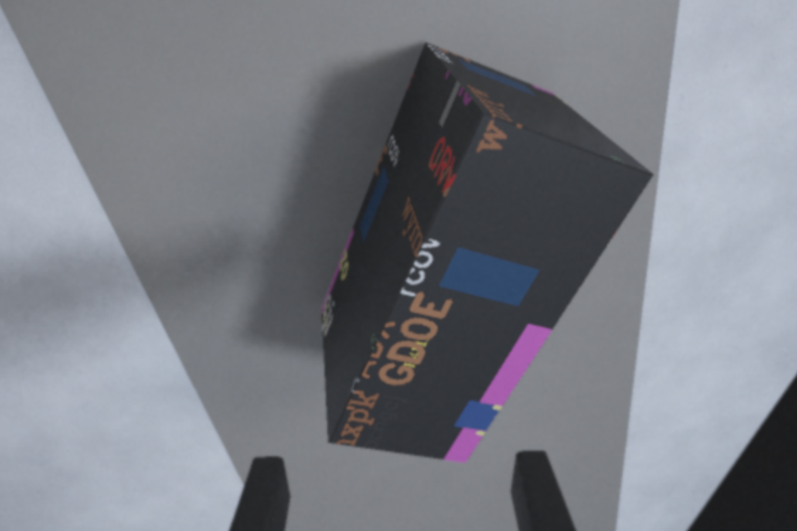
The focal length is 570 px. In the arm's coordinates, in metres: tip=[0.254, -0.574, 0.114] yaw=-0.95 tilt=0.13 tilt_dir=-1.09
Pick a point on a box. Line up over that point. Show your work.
Box: at (465, 257)
Where the gripper would land: (352, 193)
Gap right in the picture ≈ 0.032 m
Gap up in the picture ≈ 0.018 m (as if seen from straight overhead; perspective puts the point's pixel below the landing spot)
Picture right, in the arm's axes = (cos(yaw), sin(yaw)) = (cos(-0.95), sin(-0.95)) = (0.582, -0.813)
Picture up, in the arm's axes = (-sin(yaw), cos(yaw)) = (0.813, 0.582)
Move = gap right × picture right + gap up × picture up = 0.032 × (0.582, -0.813) + 0.018 × (0.813, 0.582) = (0.033, -0.016) m
Goal = tip + move = (0.254, -0.574) + (0.033, -0.016) = (0.287, -0.590) m
Distance to move = √(0.033² + (-0.016)²) = 0.037 m
Lined up before the move (within 0.02 m)? 0.037 ≥ 0.02, so no
